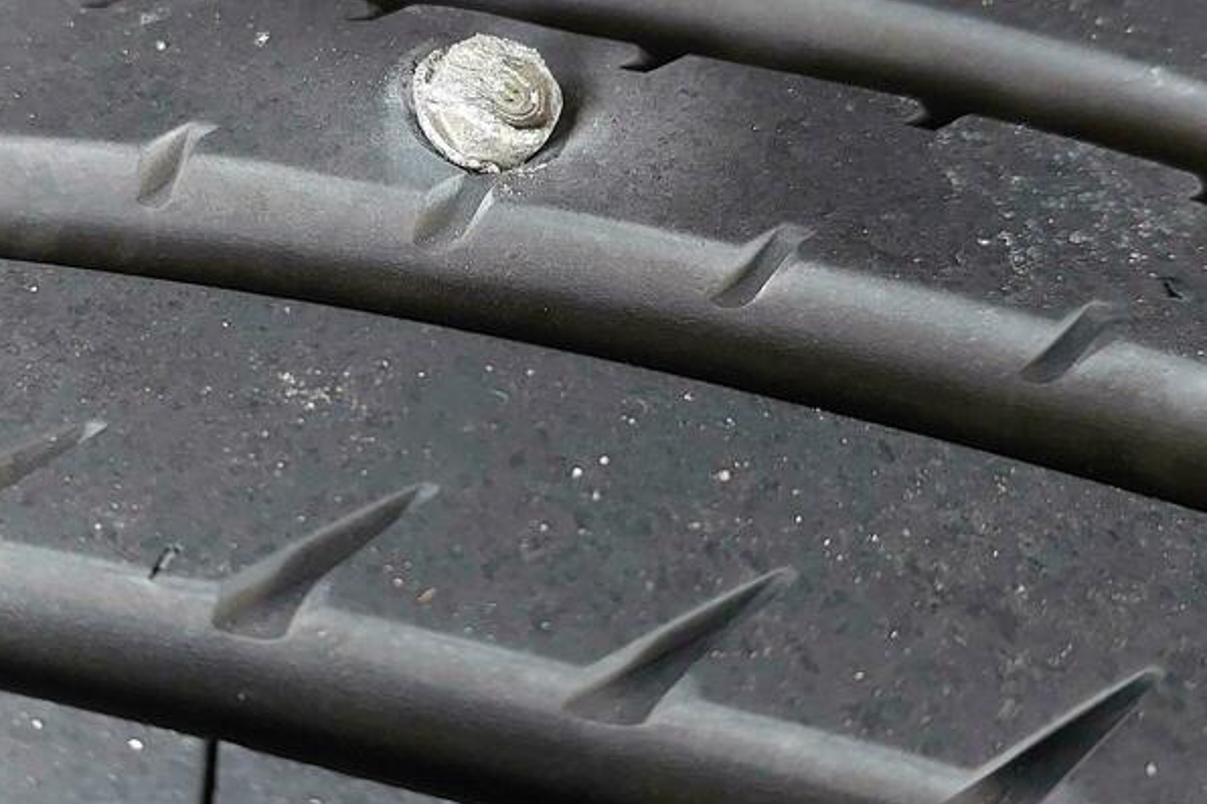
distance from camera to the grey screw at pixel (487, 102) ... 14.3 cm.
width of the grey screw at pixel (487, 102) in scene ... 1.0 cm.
